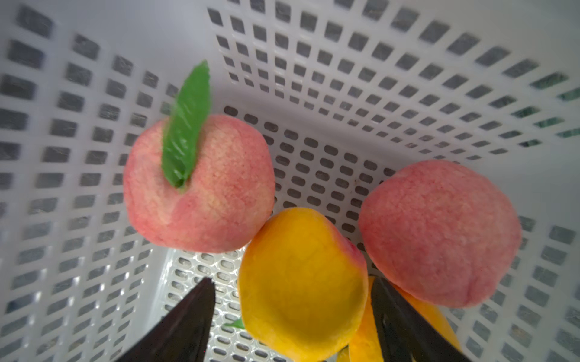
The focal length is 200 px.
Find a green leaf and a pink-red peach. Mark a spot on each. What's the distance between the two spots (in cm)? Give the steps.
Green leaf: at (190, 113), depth ≈ 8.2 cm
Pink-red peach: at (208, 217), depth ≈ 8.5 cm
Gap across the image ≈ 4.0 cm
Depth gap = 8.5 - 8.2 = 0.3 cm
Straight-line distance = √(gap across the image² + depth gap²) = √(4.0² + 0.3²) = 4.0 cm
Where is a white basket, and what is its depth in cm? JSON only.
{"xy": [375, 86], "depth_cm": 9.8}
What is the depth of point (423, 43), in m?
0.071
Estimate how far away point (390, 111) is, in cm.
11.1
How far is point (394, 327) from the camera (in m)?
0.073
